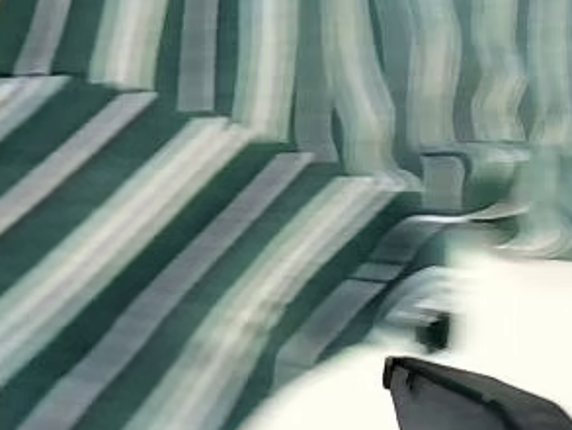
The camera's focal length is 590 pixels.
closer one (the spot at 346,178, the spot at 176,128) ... spot at 176,128
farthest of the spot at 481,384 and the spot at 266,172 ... spot at 266,172
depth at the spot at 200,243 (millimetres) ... 155
